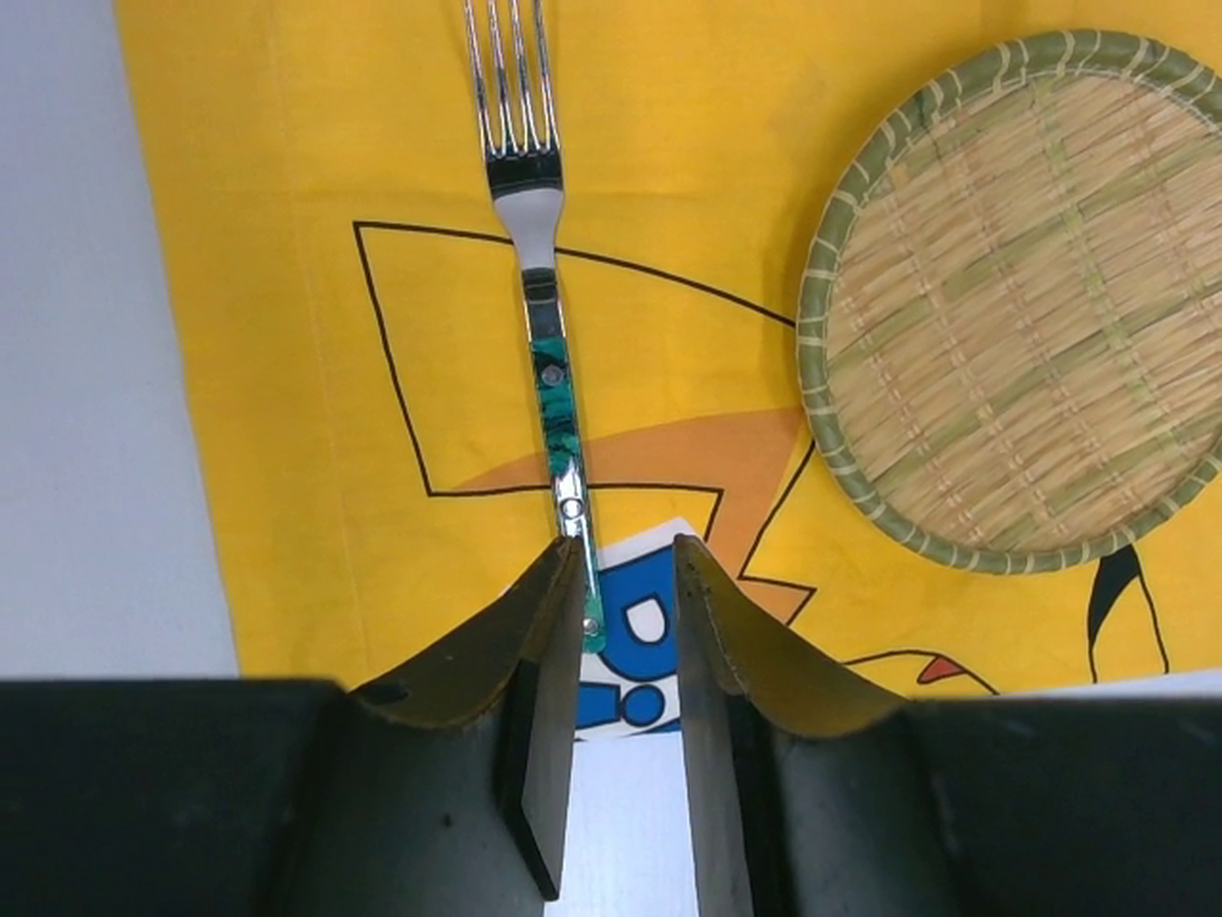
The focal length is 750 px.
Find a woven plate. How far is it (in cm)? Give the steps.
Pixel: (1022, 306)
Edge pixels: (1009, 42), (1009, 574)
Size in pixels = 574 - 42 = 532 px
Actual size ≈ 17.4 cm
Depth = focal length × actual size / size in pixels = 750 × 17.4 / 532 = 24.5 cm
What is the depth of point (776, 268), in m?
0.250
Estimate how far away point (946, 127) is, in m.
0.233
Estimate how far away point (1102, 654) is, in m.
0.307
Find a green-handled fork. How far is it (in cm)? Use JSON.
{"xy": [550, 363], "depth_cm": 24.4}
